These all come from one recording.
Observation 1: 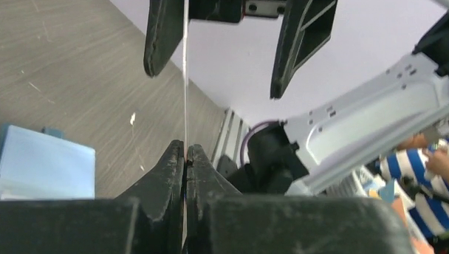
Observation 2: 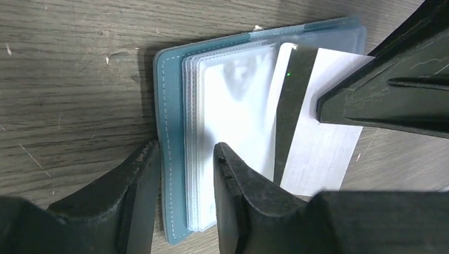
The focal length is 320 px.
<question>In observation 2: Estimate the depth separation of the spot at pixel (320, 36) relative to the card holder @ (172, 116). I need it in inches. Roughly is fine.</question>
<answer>Close to 2in.</answer>
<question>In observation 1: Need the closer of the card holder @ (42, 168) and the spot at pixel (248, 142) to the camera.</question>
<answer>The card holder @ (42, 168), by the look of it.</answer>
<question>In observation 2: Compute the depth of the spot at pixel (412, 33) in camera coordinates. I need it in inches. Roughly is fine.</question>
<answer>That's 6in.</answer>
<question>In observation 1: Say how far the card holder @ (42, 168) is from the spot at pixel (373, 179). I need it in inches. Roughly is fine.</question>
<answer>They're about 36in apart.</answer>
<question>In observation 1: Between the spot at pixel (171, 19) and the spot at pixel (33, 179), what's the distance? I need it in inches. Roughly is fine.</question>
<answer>Estimated: 8in.</answer>
